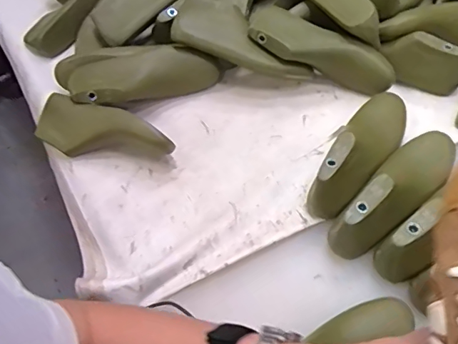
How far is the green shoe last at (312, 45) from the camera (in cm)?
84.7
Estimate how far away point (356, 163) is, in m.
0.706
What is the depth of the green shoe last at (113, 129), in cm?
80.4
